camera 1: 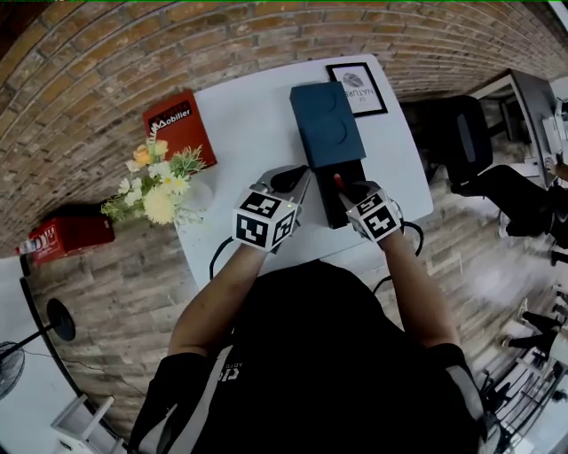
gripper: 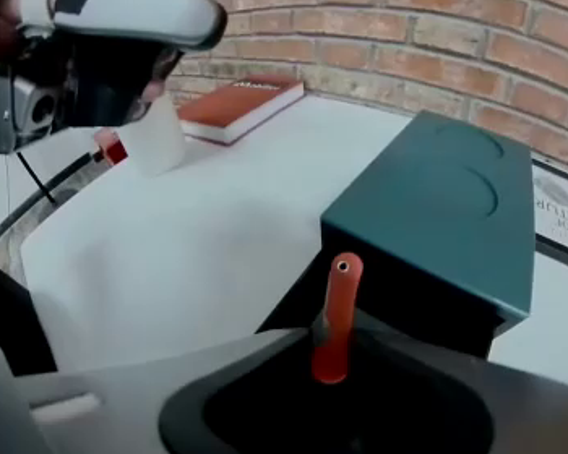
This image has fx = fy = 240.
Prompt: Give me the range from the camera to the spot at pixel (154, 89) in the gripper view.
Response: 5.2 inches

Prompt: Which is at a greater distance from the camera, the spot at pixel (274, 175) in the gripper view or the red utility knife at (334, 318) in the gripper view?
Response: The spot at pixel (274, 175) in the gripper view

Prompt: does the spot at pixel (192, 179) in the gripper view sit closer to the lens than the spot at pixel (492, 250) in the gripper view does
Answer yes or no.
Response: No

